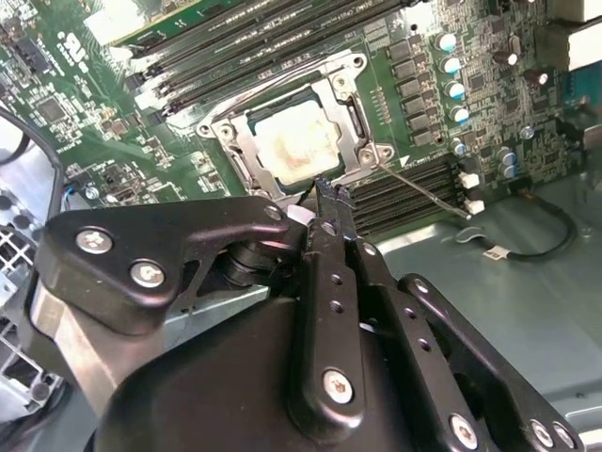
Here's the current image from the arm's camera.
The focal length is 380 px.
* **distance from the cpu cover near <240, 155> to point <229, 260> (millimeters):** 125
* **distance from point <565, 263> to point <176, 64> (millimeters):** 229
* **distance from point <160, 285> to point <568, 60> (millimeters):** 206
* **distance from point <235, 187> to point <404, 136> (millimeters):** 109
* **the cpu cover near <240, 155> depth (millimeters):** 220
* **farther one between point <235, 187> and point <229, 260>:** point <235, 187>
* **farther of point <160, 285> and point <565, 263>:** point <565, 263>
